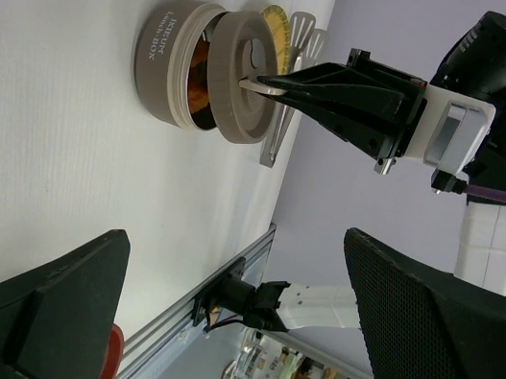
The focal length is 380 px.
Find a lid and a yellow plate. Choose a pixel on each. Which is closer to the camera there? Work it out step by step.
Lid: at (241, 54), depth ≈ 30.3 cm
Yellow plate: at (276, 16), depth ≈ 50.4 cm
Comparison: 30.3 < 50.4
Answer: lid
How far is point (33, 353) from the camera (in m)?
0.081
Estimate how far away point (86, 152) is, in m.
0.307
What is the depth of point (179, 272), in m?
0.555
